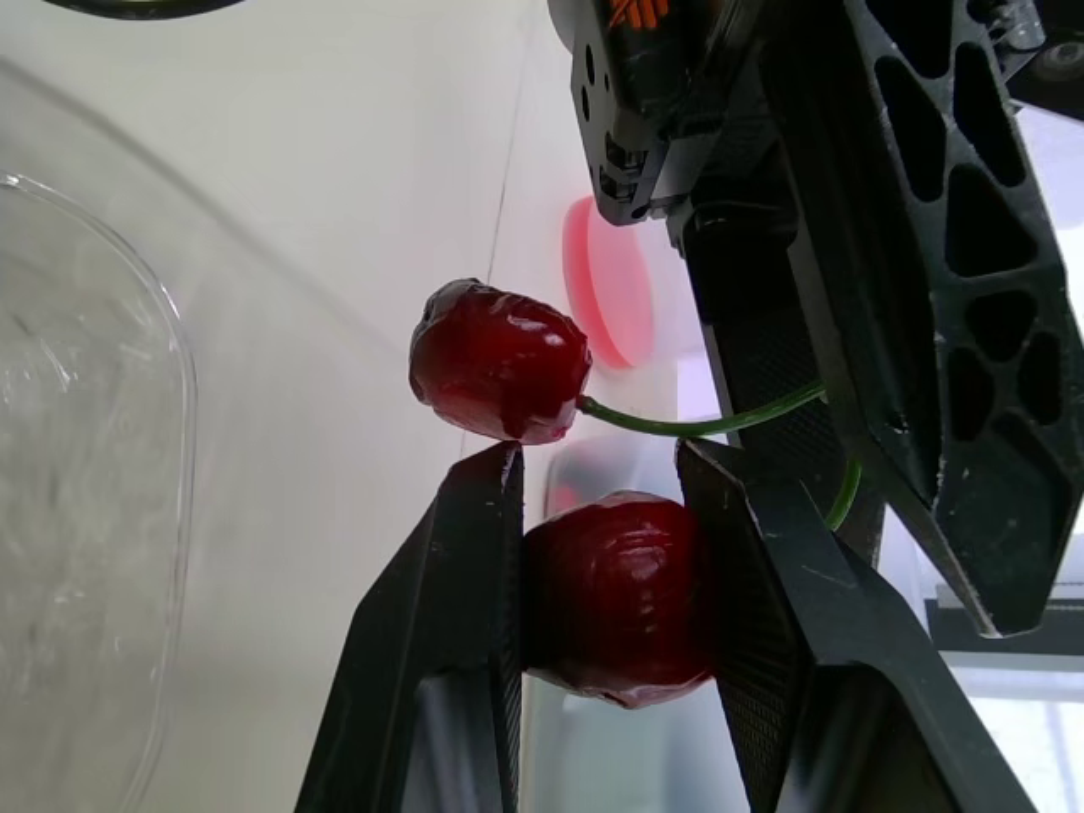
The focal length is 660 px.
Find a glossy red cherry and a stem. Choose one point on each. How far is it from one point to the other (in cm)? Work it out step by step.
Glossy red cherry: pixel (498, 363), depth ≈ 9.6 cm
Stem: pixel (742, 422), depth ≈ 10.5 cm
Offset across the image ≈ 3.9 cm
Depth offset = 10.5 − 9.6 = 0.9 cm
Straight-line distance = √(offset across the image² + depth offset²) = √(3.9² + 0.9²) = 4.0 cm
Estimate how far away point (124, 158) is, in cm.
22.9
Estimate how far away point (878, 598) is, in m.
0.061
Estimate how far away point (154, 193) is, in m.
0.237
